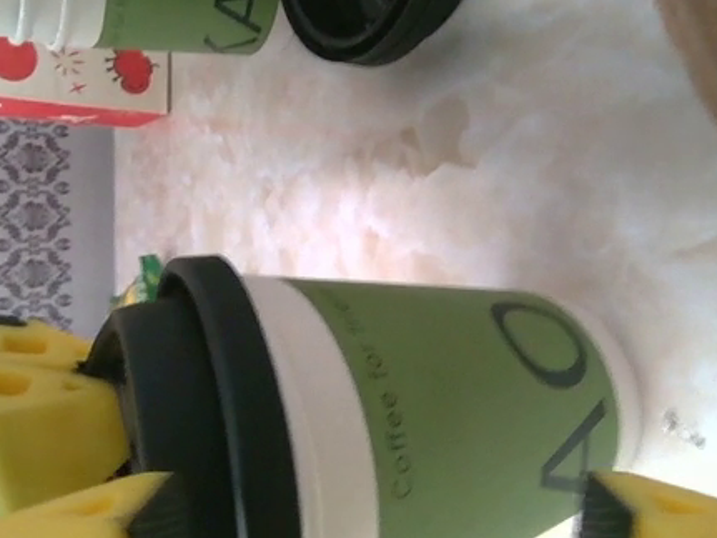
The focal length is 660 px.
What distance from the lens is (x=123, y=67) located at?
1.599ft

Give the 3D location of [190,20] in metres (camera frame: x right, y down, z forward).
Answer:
(-0.077, -0.113, 0.298)

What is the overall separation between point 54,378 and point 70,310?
0.619 metres

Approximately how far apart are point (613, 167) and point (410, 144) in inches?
3.72

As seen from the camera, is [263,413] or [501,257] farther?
[501,257]

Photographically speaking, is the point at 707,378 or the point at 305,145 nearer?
the point at 707,378

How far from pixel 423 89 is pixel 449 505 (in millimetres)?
167

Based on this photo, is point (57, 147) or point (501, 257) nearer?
point (501, 257)

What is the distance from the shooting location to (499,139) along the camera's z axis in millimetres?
214

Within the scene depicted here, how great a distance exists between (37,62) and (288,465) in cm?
44.8

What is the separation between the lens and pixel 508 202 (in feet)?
0.697

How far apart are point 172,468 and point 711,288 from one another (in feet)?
0.425

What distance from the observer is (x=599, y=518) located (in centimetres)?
8.5

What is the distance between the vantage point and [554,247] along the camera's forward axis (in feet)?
0.644

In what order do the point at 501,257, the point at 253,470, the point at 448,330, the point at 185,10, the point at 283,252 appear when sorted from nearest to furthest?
the point at 253,470 → the point at 448,330 → the point at 501,257 → the point at 185,10 → the point at 283,252

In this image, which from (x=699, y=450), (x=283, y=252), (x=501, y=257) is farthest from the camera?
(x=283, y=252)

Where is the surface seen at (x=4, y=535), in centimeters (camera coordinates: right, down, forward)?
(-3.9, 3.0, 7.4)

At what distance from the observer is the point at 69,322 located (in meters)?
0.714

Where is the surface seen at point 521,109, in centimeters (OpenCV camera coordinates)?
(5.2, -5.1, 20.6)

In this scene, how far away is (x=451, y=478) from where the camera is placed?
12.4 cm

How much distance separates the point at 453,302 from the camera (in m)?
0.152

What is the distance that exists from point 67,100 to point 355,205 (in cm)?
29.0

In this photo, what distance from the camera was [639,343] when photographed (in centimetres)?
17.3
